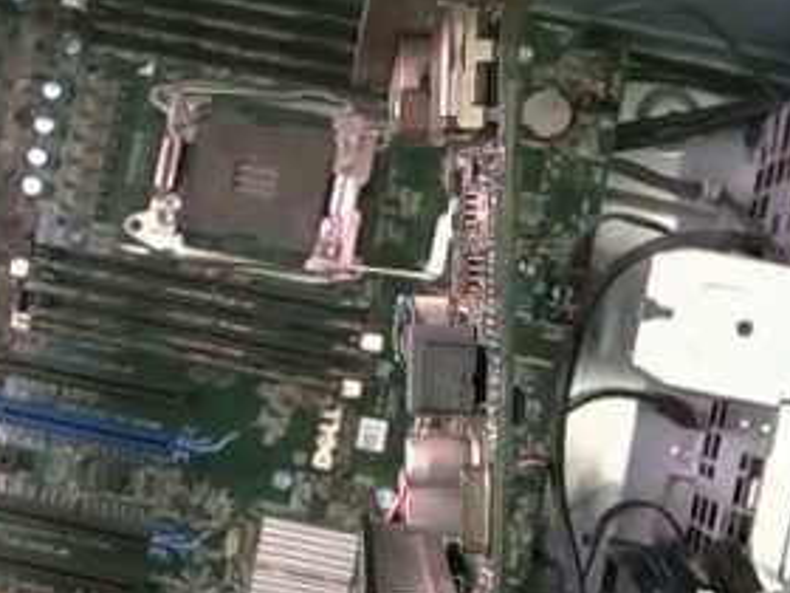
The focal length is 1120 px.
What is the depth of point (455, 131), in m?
0.135
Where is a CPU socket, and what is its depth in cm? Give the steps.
Location: (260, 170)
Opposite edges: (160, 162), (363, 194)
Apparent size = √((363 − 160)² + (194 − 162)²) = 206 px
True size ≈ 8.7 cm
Depth = focal length × true size / apparent size = 1120 × 8.7 / 206 = 47.3 cm
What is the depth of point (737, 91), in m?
0.479
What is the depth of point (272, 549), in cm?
46.2
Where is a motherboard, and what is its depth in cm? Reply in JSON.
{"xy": [153, 249], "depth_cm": 46.9}
